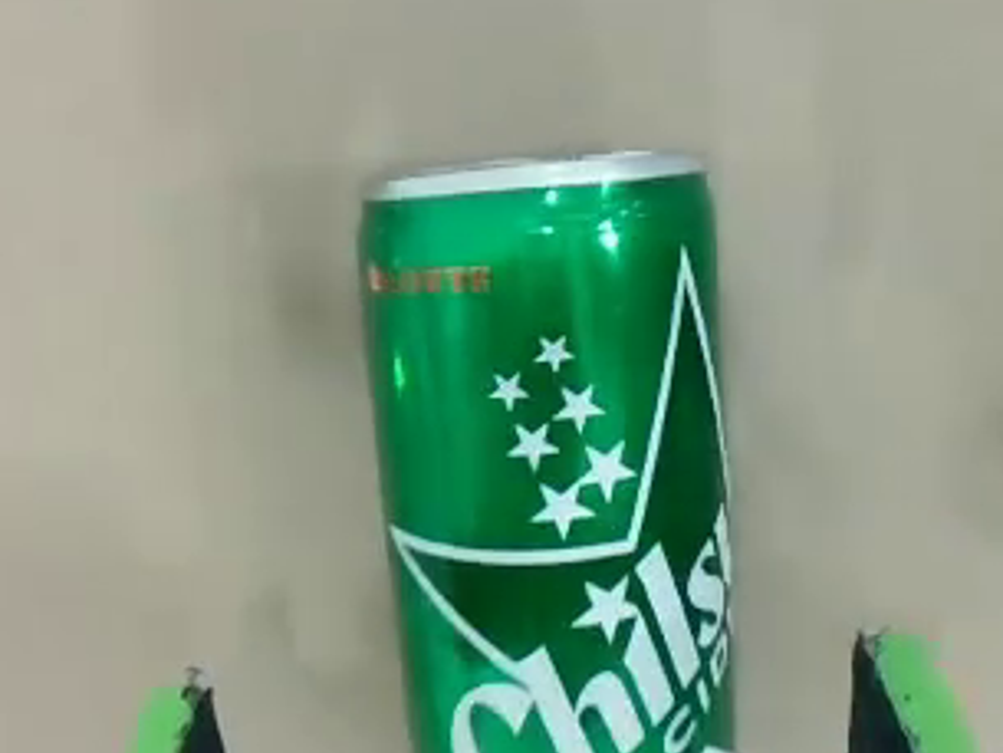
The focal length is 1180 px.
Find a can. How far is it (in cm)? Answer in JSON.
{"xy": [540, 291], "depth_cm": 14.8}
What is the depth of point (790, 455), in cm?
20.5
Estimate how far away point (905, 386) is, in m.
0.205
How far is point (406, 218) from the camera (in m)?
0.153
